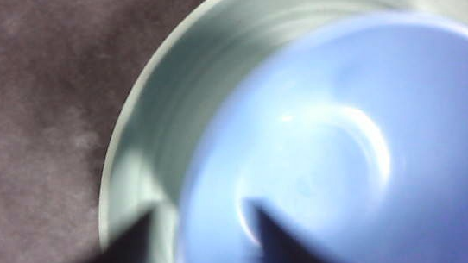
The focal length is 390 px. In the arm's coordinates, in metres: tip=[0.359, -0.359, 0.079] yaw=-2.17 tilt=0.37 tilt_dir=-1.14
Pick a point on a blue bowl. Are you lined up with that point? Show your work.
Blue bowl: pixel (348, 132)
Where the gripper would land: (197, 193)
Error right in the image ≈ 0.069 m
Error up in the image ≈ 0.020 m
Image right, in the arm's axes = (cos(yaw), sin(yaw)) = (cos(-2.17), sin(-2.17)) = (-0.564, -0.826)
Image up, in the arm's axes = (-sin(yaw), cos(yaw)) = (0.826, -0.564)
Move = error right * image right + error up * image up = 0.069 * (-0.564, -0.826) + 0.020 * (0.826, -0.564) = (-0.022, -0.068) m
Goal = tip + move = (0.359, -0.359) + (-0.022, -0.068) = (0.337, -0.427) m
Distance to move = sqrt((-0.022)^2 + (-0.068)^2) = 0.071 m
Lined up (within 0.02 m)? 0.071 >= 0.02, so no
